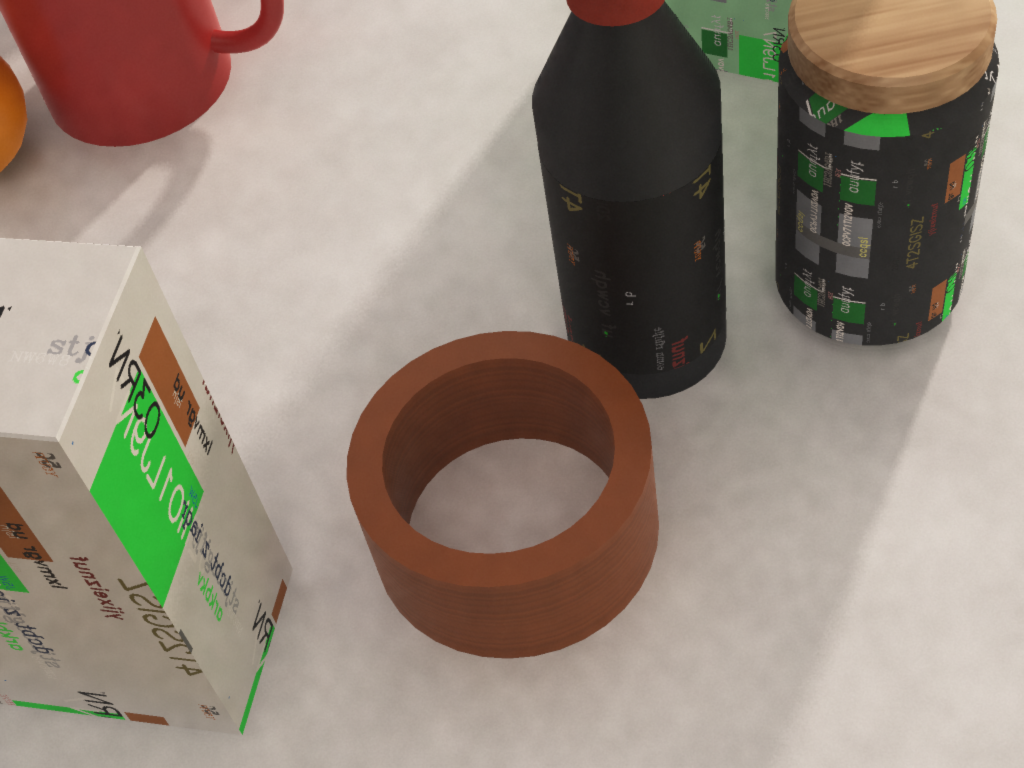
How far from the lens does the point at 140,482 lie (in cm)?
42.1

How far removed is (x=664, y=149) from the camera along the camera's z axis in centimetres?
47.3

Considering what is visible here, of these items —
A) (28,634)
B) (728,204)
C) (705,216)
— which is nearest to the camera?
(28,634)

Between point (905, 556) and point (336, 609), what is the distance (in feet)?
0.630

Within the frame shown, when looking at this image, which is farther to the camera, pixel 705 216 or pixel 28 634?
pixel 705 216

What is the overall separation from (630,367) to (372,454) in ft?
0.337

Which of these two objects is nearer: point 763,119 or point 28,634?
point 28,634

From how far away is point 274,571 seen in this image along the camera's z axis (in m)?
0.528

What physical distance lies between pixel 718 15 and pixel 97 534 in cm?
35.8

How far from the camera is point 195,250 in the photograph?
2.113 feet

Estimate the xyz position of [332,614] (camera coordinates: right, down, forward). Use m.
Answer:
(-0.061, 0.079, 0.534)

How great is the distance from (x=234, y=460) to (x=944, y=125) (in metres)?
0.242

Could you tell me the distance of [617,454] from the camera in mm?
501

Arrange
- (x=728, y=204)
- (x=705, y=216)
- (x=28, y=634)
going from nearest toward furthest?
(x=28, y=634)
(x=705, y=216)
(x=728, y=204)

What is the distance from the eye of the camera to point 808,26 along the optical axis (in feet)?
1.598

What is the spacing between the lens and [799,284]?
22.08 inches

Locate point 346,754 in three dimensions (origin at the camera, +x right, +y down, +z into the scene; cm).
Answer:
(-5.3, 11.9, 50.3)

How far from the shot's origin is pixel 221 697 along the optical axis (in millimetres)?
490

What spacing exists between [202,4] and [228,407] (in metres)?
0.190

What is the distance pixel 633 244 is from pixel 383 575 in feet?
0.446

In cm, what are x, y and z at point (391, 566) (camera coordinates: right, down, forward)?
(-3.8, 5.8, 49.6)

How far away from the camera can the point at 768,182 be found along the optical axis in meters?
0.627
